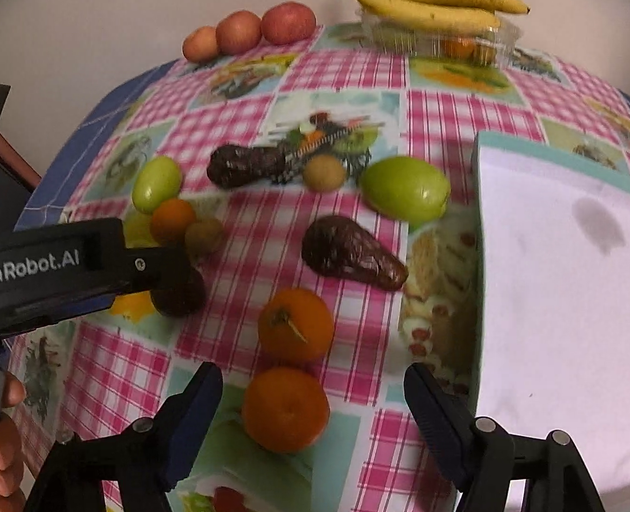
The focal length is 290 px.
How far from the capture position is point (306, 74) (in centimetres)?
27.0

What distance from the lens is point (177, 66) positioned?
1.395 ft

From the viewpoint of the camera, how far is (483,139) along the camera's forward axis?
15.8cm

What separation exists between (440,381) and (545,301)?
79 mm

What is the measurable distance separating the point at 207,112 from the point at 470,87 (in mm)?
273

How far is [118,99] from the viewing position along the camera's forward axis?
0.448m

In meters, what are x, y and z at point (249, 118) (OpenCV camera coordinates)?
(-0.062, -0.134, 0.252)

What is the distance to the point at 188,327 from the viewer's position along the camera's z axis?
16.5cm

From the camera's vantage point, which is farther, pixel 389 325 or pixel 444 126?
pixel 444 126

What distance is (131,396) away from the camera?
14.9 centimetres

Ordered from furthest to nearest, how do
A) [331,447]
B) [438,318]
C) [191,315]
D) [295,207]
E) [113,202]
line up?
1. [113,202]
2. [295,207]
3. [191,315]
4. [438,318]
5. [331,447]

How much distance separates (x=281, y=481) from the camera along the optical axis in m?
0.113

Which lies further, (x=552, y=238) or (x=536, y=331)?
(x=552, y=238)

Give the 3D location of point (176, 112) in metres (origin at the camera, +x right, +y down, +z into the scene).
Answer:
(-0.171, -0.185, 0.303)

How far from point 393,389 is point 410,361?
16 millimetres

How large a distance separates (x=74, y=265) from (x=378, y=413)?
139mm

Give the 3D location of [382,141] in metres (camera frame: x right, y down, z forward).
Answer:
(0.051, -0.088, 0.204)

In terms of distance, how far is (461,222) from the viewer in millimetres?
162

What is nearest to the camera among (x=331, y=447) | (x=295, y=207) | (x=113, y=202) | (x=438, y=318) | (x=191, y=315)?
(x=331, y=447)

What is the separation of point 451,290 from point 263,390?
109 mm

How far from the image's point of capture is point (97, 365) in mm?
167

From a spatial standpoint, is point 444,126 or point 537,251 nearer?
point 537,251

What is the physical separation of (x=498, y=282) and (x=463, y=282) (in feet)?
0.070
